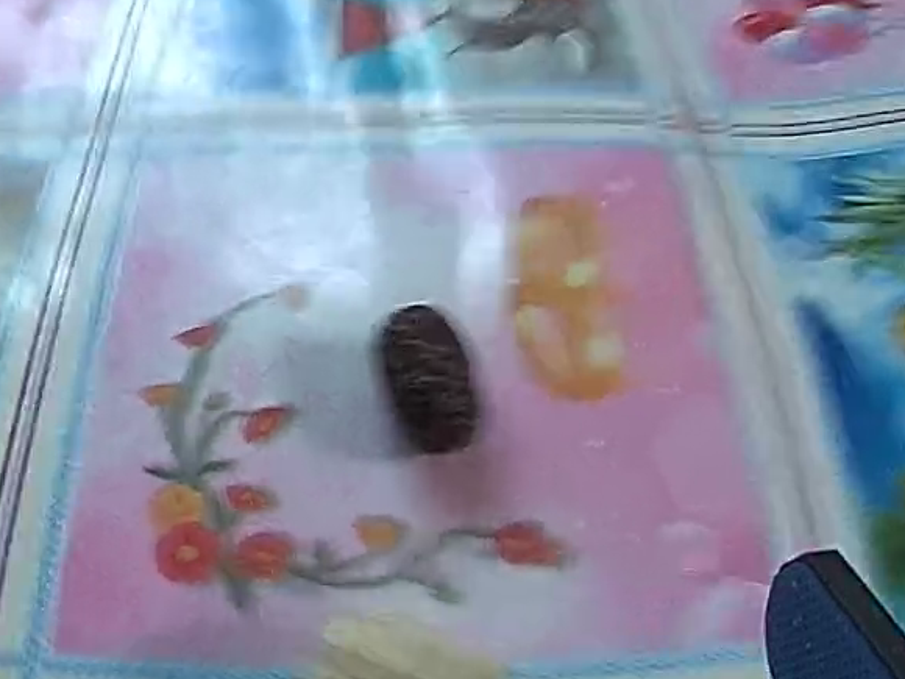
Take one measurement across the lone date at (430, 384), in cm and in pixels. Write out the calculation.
Physical span ≈ 2.8 cm
Opposite edges: (408, 307), (450, 454)
Apparent span = √((450 − 408)² + (454 − 307)²) = 153 px
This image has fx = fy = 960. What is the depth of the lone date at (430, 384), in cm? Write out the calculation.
Distance = focal length × physical span / apparent span = 960 × 2.8 / 153 = 17.6 cm
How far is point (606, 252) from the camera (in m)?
0.208
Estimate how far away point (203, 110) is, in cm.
24.1
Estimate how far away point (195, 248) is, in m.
0.212
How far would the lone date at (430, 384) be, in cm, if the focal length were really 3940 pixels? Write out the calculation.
Distance = focal length × physical span / apparent span = 3940 × 2.8 / 153 = 72.1 cm
